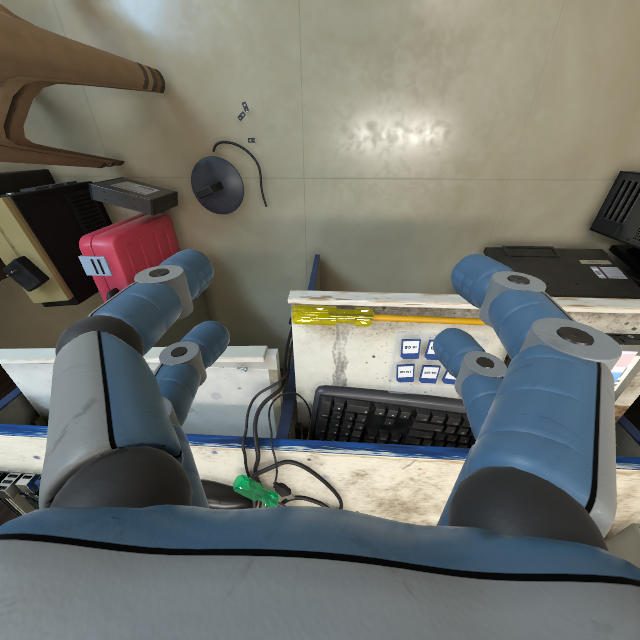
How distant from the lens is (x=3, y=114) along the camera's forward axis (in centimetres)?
51.4

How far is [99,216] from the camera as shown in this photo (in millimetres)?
934

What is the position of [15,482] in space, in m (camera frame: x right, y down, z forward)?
(-0.447, 0.238, 0.426)

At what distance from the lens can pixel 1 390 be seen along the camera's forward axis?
1219 mm

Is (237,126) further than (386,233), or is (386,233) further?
(386,233)

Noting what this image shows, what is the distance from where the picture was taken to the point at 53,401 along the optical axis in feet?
0.18

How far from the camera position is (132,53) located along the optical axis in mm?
749

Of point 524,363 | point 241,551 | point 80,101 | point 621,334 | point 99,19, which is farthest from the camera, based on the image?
point 80,101

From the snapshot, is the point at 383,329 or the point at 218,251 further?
the point at 218,251

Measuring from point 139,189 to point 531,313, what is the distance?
3.408 ft

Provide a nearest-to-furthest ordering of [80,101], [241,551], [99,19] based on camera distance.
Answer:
[241,551] → [99,19] → [80,101]

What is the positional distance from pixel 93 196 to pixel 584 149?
1.36 m

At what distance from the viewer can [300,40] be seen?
71.6 centimetres

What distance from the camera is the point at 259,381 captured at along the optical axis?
42.1cm

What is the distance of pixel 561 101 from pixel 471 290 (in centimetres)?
101.5

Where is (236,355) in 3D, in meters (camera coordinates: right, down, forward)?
(-0.113, 0.048, 0.391)

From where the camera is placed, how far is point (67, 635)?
0.96 inches

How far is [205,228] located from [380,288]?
644 millimetres

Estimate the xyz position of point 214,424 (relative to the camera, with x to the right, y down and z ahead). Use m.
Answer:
(-0.175, 0.173, 0.480)

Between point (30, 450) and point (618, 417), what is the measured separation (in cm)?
85.2

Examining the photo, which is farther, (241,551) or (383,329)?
(383,329)

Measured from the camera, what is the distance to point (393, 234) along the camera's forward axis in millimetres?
955

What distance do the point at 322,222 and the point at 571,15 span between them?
0.74 meters
